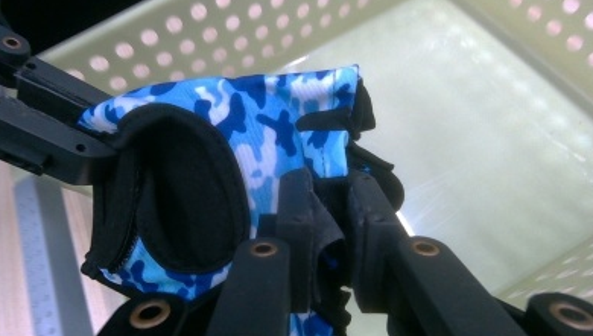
Could you tell me how far apart the surface at x=496, y=108 and the surface at x=377, y=320 really are? Give it in inches. Number only. 5.7
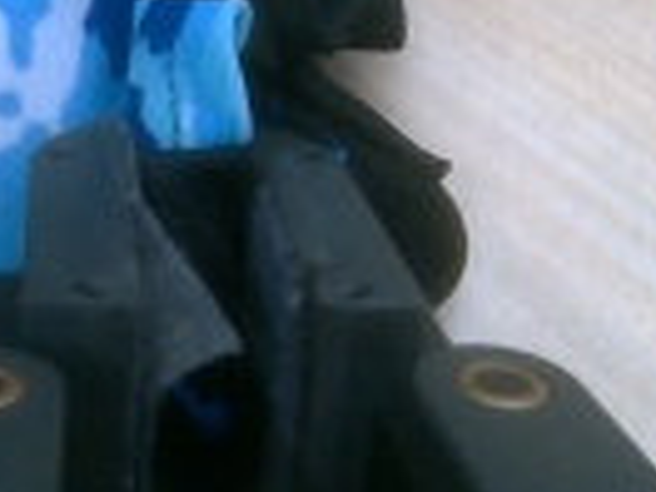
Could you tell me how far apart the surface at x=444, y=211 and the surface at x=186, y=166 really are? Give it in inches. Number only. 1.2
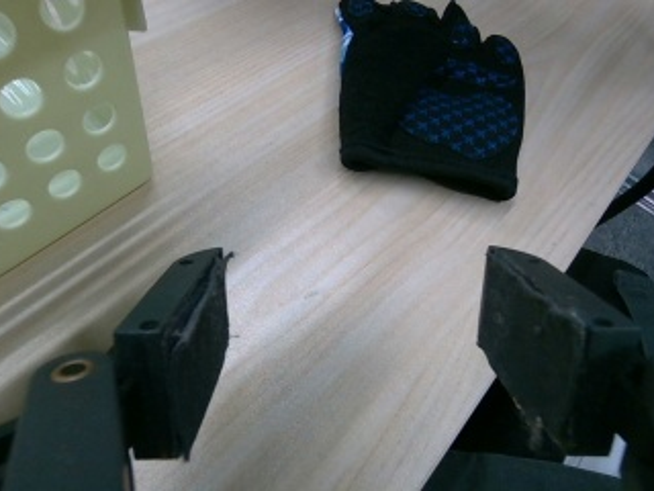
Could you tell me how far apart the surface at x=287, y=78 and the surface at x=62, y=146 really are? Give it in inches. Number only. 4.2
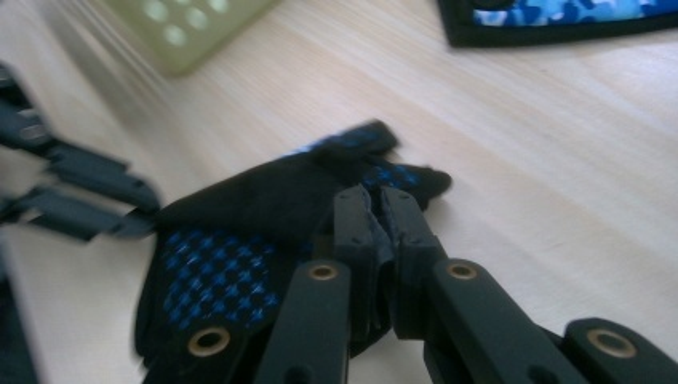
Could you tell me how far apart the surface at x=352, y=183 and the surface at x=261, y=101 really are? Give it in inches. Number only. 3.6
